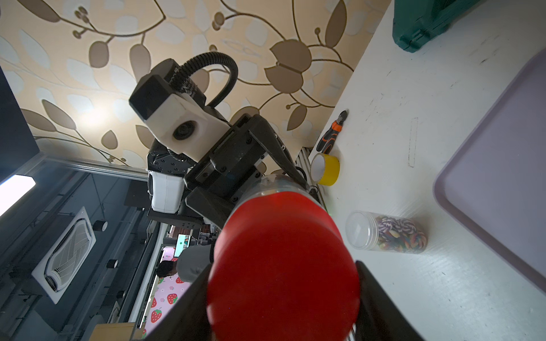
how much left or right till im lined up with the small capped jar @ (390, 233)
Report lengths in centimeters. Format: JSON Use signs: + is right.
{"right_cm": 16.4}
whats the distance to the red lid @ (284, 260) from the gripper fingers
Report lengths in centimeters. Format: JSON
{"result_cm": 3.0}
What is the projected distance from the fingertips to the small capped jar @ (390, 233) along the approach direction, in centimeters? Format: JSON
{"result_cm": 15.1}
